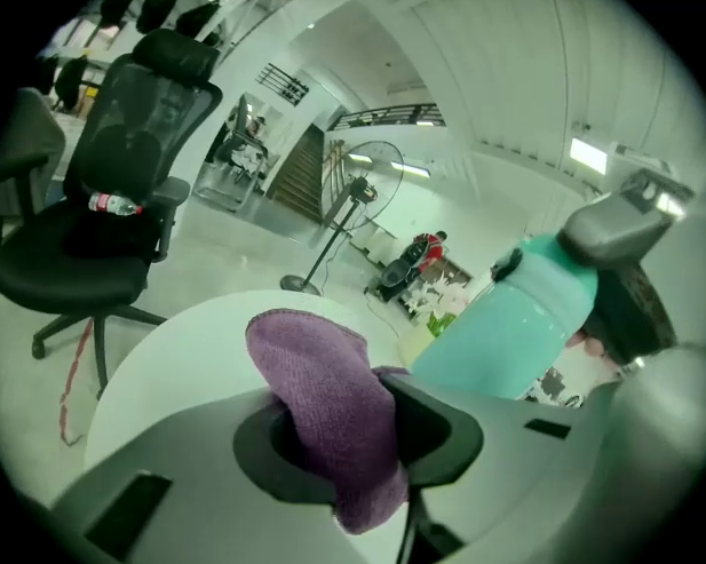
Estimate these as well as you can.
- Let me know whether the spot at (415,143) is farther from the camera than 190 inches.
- No.
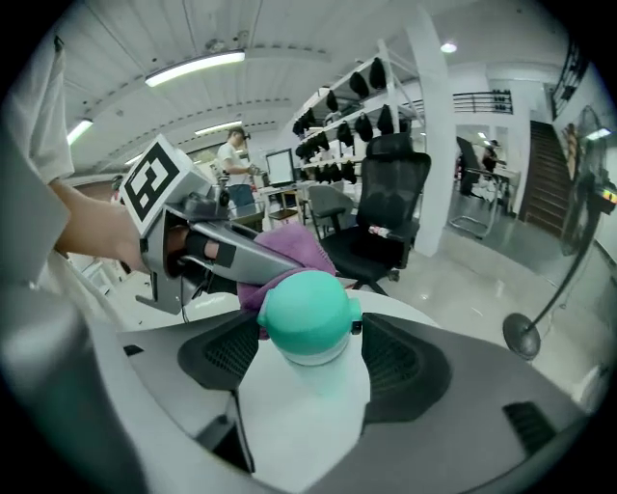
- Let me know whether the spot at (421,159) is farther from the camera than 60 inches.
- No.
